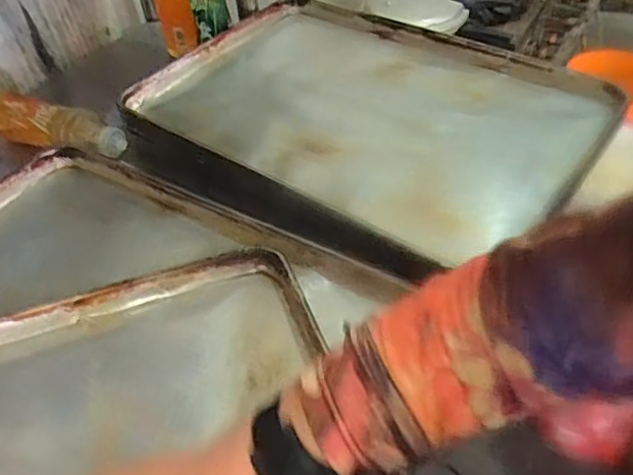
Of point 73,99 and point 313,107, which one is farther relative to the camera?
point 73,99

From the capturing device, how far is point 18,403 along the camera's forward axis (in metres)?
0.544

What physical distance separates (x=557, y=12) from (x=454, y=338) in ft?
7.391

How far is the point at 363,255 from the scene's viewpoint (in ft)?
2.196

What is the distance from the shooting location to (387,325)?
33.7 cm

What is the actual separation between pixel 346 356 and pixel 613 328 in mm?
152

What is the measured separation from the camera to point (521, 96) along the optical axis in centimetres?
81.8

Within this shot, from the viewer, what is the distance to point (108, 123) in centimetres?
82.1

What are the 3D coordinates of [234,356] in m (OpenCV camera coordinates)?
(-0.077, 0.112, 0.558)

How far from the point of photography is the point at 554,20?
7.069ft

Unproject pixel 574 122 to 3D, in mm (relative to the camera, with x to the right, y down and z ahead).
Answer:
(338, -150, 748)

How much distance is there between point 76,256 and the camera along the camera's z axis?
28.28 inches

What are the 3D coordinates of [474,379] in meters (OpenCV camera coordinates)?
(0.088, 0.079, 0.322)

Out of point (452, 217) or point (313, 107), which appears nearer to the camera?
point (452, 217)

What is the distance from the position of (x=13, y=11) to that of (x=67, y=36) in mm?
127

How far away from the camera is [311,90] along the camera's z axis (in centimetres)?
88.9

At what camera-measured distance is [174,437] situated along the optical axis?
49.6 centimetres

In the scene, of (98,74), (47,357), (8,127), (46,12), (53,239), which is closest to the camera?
(47,357)

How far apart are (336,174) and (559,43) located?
5.616 feet

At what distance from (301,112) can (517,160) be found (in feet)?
1.029

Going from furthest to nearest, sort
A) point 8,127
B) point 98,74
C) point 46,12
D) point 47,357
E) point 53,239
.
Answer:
point 98,74
point 46,12
point 8,127
point 53,239
point 47,357

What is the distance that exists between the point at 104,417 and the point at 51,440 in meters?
0.045

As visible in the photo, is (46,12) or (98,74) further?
(98,74)
